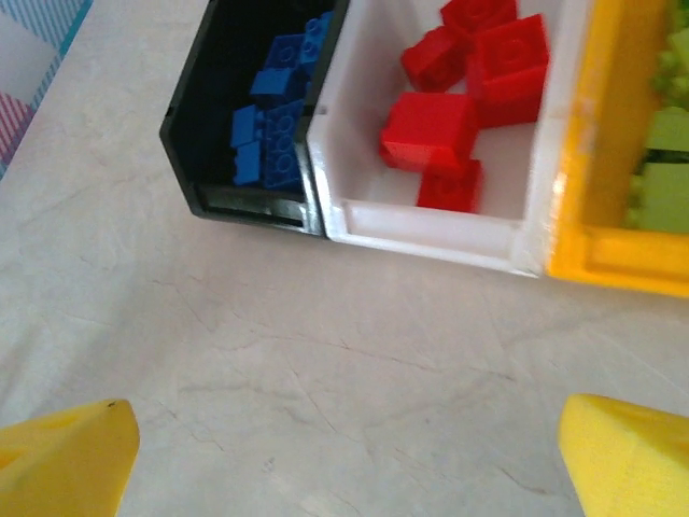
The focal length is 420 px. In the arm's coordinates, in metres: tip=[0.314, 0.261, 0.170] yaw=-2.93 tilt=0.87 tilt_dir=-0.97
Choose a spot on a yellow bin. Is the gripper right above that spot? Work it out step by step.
Yellow bin: at (657, 269)
Where the gripper would land: (465, 409)
Error right in the picture: about 0.089 m
Error up in the picture: about 0.053 m
Picture right, in the arm's axes = (cos(yaw), sin(yaw)) = (cos(-2.93), sin(-2.93)) = (-0.978, -0.210)
Picture up, in the arm's axes = (-sin(yaw), cos(yaw)) = (0.210, -0.978)
Move = error right * picture right + error up * picture up = 0.089 * (-0.978, -0.210) + 0.053 * (0.210, -0.978) = (-0.076, -0.071) m
Target = tip + move = (0.314, 0.261) + (-0.076, -0.071) = (0.238, 0.190) m
Length of the move = sqrt((-0.076)^2 + (-0.071)^2) = 0.104 m
Lined up (within 0.02 m)? 0.104 >= 0.02, so no
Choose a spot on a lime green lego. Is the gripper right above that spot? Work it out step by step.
Lime green lego: at (659, 194)
Where the gripper would land: (465, 409)
Error right in the picture: about 0.099 m
Error up in the picture: about 0.088 m
Picture right, in the arm's axes = (cos(yaw), sin(yaw)) = (cos(-2.93), sin(-2.93)) = (-0.978, -0.210)
Picture up, in the arm's axes = (-sin(yaw), cos(yaw)) = (0.210, -0.978)
Move = error right * picture right + error up * picture up = 0.099 * (-0.978, -0.210) + 0.088 * (0.210, -0.978) = (-0.078, -0.107) m
Target = tip + move = (0.314, 0.261) + (-0.078, -0.107) = (0.236, 0.154) m
Length of the move = sqrt((-0.078)^2 + (-0.107)^2) = 0.132 m
Lined up (within 0.02 m)? 0.132 >= 0.02, so no
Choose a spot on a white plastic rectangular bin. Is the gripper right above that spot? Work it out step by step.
White plastic rectangular bin: at (369, 207)
Where the gripper would land: (465, 409)
Error right in the picture: about -0.032 m
Error up in the picture: about 0.105 m
Picture right, in the arm's axes = (cos(yaw), sin(yaw)) = (cos(-2.93), sin(-2.93)) = (-0.978, -0.210)
Picture up, in the arm's axes = (-sin(yaw), cos(yaw)) = (0.210, -0.978)
Move = error right * picture right + error up * picture up = -0.032 * (-0.978, -0.210) + 0.105 * (0.210, -0.978) = (0.053, -0.096) m
Target = tip + move = (0.314, 0.261) + (0.053, -0.096) = (0.367, 0.165) m
Length of the move = sqrt(0.053^2 + (-0.096)^2) = 0.110 m
Lined up (within 0.02 m)? 0.110 >= 0.02, so no
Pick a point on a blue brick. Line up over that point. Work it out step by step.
Blue brick: at (248, 119)
Where the gripper would land: (465, 409)
Error right in the picture: about -0.127 m
Error up in the picture: about 0.202 m
Picture right, in the arm's axes = (cos(yaw), sin(yaw)) = (cos(-2.93), sin(-2.93)) = (-0.978, -0.210)
Picture up, in the arm's axes = (-sin(yaw), cos(yaw)) = (0.210, -0.978)
Move = error right * picture right + error up * picture up = -0.127 * (-0.978, -0.210) + 0.202 * (0.210, -0.978) = (0.167, -0.171) m
Target = tip + move = (0.314, 0.261) + (0.167, -0.171) = (0.481, 0.090) m
Length of the move = sqrt(0.167^2 + (-0.171)^2) = 0.239 m
Already lined up (within 0.02 m)? 0.239 >= 0.02, so no
